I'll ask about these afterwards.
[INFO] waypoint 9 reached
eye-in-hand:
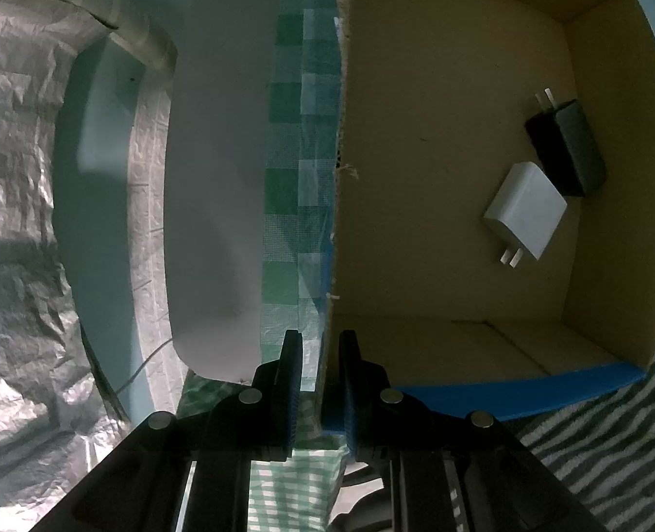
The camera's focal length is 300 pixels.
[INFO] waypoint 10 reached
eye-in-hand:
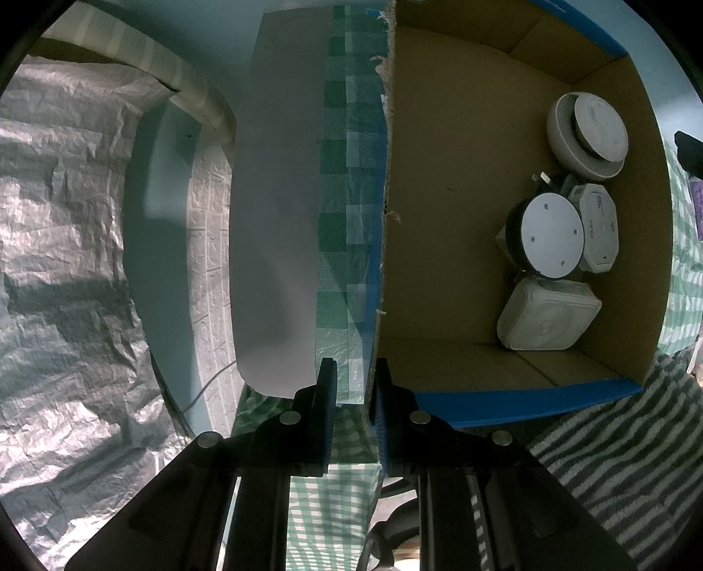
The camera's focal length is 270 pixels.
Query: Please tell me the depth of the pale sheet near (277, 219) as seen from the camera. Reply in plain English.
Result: Maybe 195 millimeters.
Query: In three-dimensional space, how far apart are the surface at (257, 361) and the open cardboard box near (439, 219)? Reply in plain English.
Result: Roughly 186 millimeters.
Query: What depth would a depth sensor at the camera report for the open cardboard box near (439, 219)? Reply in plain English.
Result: Looks like 187 millimeters.
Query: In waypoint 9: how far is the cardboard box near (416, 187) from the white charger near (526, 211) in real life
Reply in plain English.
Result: Close to 70 millimeters.
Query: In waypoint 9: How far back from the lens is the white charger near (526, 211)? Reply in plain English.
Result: Estimated at 144 millimeters.
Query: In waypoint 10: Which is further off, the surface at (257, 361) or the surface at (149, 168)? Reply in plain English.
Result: I think the surface at (149, 168).
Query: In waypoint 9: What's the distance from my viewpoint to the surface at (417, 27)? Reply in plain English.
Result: The depth is 152 millimeters.
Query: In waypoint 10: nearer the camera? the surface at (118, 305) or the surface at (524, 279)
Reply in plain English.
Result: The surface at (524, 279), by the look of it.
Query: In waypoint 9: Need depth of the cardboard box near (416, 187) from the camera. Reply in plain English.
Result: Looks like 176 millimeters.
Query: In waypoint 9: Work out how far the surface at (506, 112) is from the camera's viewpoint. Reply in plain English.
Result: 167 millimeters or so.
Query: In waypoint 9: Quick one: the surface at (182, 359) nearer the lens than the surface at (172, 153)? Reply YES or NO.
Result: NO
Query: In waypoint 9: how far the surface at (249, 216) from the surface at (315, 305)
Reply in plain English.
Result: Just about 72 millimeters.
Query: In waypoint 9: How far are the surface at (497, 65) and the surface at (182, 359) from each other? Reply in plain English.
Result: Looks like 329 millimeters.
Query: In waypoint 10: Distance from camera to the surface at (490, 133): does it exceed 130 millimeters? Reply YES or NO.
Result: YES
